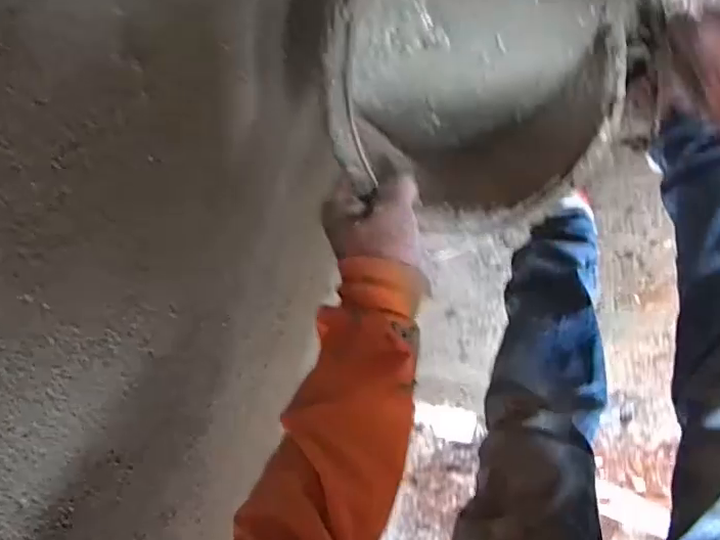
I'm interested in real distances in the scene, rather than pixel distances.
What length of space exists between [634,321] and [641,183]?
288 millimetres

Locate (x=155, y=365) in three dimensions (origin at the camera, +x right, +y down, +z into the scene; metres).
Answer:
(-0.138, 0.066, 0.409)

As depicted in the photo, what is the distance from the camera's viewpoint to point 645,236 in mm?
828

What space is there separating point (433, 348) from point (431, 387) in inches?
7.42

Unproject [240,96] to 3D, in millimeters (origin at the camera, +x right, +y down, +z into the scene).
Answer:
(-93, -130, 463)

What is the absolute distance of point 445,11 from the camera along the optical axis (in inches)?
19.40

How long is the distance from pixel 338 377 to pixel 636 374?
865mm

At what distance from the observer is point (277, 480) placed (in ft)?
1.213

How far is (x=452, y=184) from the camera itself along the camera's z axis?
0.494 meters

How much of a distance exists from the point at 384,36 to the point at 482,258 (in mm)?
501

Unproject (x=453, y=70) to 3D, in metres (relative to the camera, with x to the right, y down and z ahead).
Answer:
(0.081, -0.176, 0.530)

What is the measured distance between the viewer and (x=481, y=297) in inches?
40.28

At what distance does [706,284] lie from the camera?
1.536ft

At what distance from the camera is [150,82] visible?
0.334 metres

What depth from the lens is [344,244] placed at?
428 mm

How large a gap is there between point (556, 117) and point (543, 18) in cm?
9.5

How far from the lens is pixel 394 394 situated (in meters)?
0.400

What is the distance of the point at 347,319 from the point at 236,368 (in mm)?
191
